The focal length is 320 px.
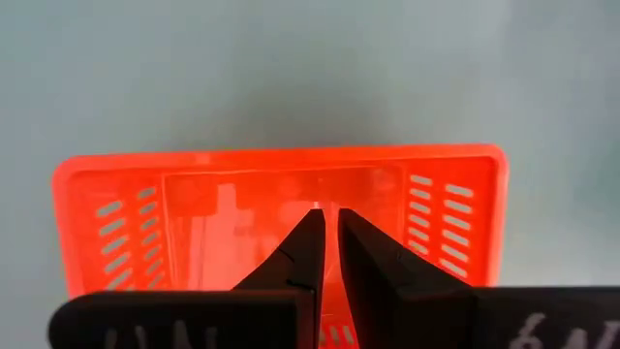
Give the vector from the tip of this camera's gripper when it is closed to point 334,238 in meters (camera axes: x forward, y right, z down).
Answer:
(0.056, 0.003, 0.015)

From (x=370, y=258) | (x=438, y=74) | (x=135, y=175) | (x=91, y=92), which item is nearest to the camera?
(x=370, y=258)

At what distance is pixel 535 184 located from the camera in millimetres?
182

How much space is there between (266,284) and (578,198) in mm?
213

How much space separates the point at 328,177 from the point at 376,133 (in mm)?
34

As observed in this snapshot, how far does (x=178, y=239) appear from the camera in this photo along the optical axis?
0.15 meters

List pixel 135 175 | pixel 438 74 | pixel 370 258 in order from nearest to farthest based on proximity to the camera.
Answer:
1. pixel 370 258
2. pixel 135 175
3. pixel 438 74

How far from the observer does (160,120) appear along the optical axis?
14.6cm

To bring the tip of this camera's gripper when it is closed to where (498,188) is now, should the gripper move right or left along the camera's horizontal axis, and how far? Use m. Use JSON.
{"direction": "right", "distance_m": 0.058}

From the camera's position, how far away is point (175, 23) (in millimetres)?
141

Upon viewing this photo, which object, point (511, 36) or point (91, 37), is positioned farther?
point (511, 36)

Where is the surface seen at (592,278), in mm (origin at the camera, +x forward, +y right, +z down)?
(199, 181, 66)

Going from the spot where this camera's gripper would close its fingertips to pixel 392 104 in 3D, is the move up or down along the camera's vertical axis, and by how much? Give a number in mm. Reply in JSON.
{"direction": "up", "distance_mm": 55}

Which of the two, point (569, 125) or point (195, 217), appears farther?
point (569, 125)

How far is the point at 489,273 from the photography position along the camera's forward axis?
0.12m

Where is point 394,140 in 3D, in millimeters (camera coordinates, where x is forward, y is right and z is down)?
(165, 45, -18)

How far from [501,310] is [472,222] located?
9.8cm

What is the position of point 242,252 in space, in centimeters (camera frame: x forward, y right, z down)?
(15.8, -3.3, 3.9)

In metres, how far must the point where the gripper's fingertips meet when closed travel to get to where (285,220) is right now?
0.05

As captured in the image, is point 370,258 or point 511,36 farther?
point 511,36

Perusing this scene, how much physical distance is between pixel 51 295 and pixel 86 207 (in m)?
0.09

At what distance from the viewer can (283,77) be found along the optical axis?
0.15 meters

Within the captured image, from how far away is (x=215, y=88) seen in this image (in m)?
0.15

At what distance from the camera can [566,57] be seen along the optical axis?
0.563ft

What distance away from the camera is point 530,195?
0.599 feet

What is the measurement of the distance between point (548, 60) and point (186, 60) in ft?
0.62

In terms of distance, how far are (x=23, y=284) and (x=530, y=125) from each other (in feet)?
0.90
